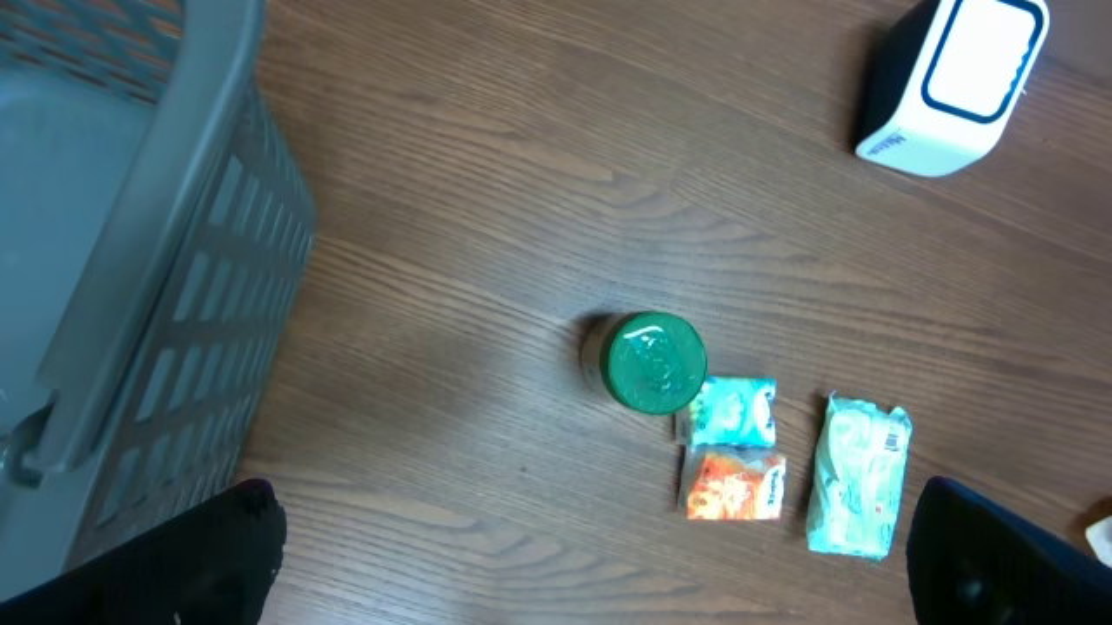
The grey plastic basket at (157,202) sits toward which compass direction, east or west, if this photo was taken with the camera level and looking north?
Options: east | west
Answer: west
To blur out the packet at (866,433) for privacy, which half of the image should I blur, right or left?
Options: right | left
Answer: right
